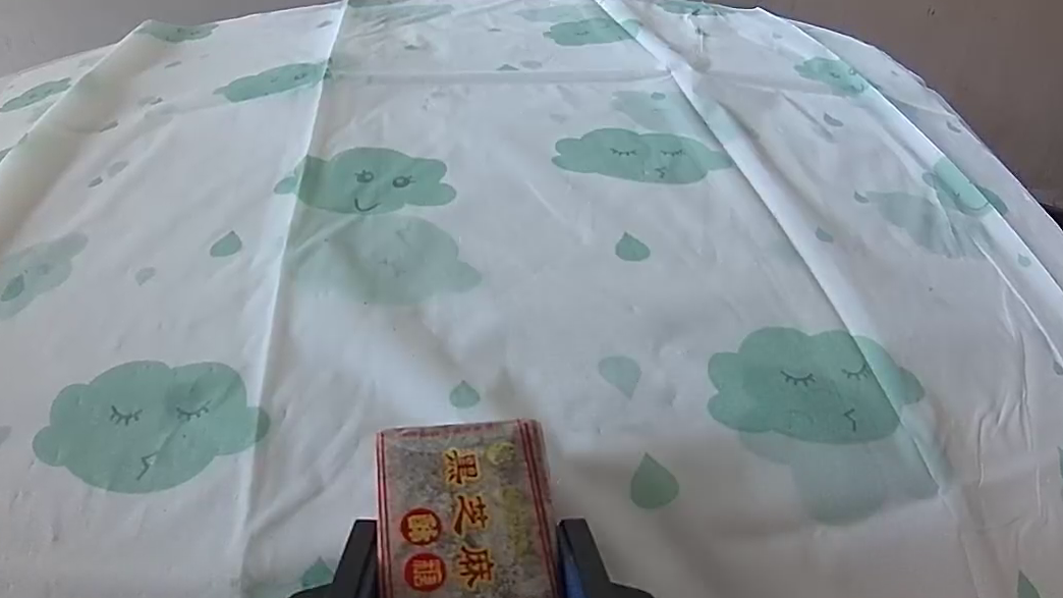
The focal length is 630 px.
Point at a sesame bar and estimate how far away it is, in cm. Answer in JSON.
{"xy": [471, 545], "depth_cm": 10.7}
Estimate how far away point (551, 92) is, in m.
0.27
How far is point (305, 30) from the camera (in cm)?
35.0
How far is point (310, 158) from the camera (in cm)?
23.7
